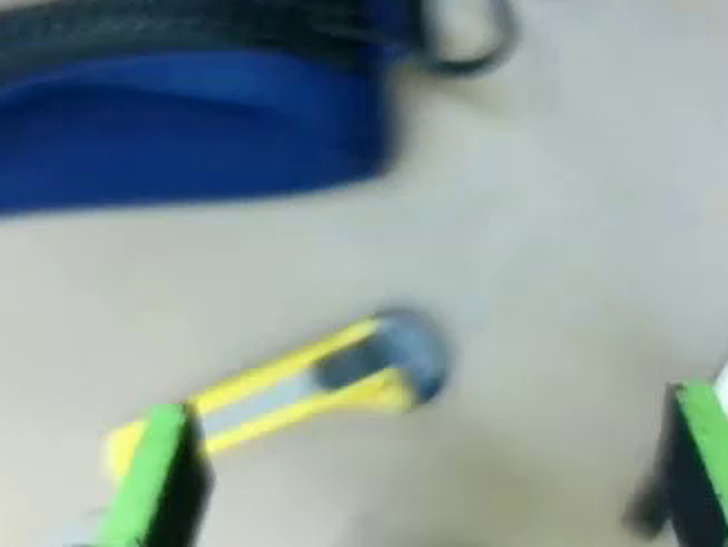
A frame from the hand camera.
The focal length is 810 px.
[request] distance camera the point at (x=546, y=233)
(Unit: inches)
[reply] 11.3 in.
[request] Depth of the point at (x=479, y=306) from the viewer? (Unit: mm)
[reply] 293 mm.
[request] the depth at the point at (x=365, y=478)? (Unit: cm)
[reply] 30.6 cm.
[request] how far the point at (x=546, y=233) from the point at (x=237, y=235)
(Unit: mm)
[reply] 118 mm.
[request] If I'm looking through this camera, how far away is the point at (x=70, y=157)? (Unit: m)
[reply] 0.292 m.
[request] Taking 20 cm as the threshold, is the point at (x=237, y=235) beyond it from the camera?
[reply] Yep.
